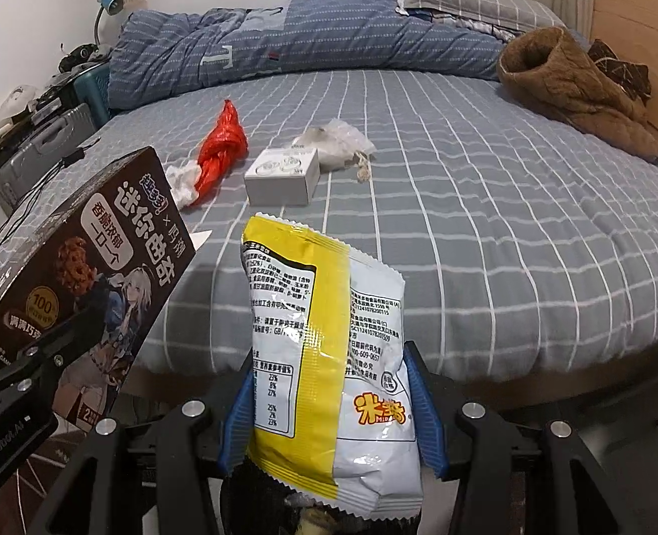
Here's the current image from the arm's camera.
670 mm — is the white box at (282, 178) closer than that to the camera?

yes

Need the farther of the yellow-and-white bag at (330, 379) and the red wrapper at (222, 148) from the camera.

I think the red wrapper.

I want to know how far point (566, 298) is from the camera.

226 mm from the camera.

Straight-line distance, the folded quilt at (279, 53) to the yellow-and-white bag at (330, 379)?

1034 mm or so.

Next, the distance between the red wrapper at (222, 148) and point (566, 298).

About 441 mm, straight-line.

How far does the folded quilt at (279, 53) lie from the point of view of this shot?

812 mm or so.

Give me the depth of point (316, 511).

About 469 mm.

